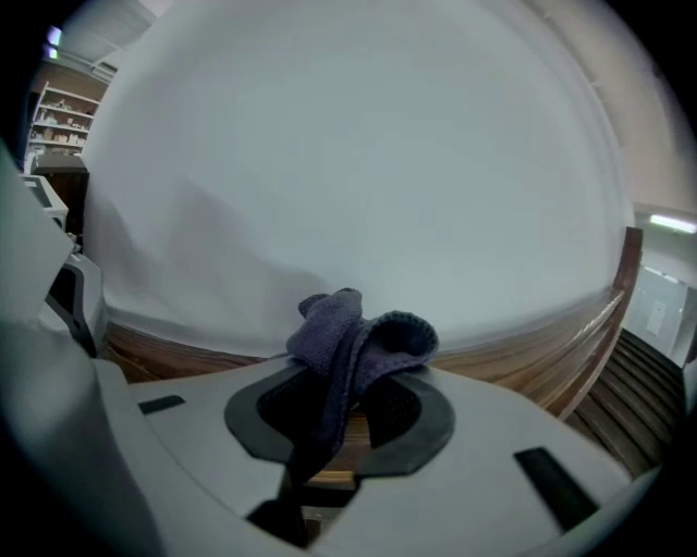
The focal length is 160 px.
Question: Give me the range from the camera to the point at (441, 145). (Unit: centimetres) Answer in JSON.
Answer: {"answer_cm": 13.0}

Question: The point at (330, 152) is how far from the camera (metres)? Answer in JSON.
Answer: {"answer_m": 0.132}

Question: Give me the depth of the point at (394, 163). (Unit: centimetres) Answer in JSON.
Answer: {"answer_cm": 13.5}

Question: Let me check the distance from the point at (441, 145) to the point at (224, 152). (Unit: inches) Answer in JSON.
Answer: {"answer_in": 9.0}

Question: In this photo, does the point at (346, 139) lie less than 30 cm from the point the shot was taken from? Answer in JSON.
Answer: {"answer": true}

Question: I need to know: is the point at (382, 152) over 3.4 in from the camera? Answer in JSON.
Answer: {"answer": true}

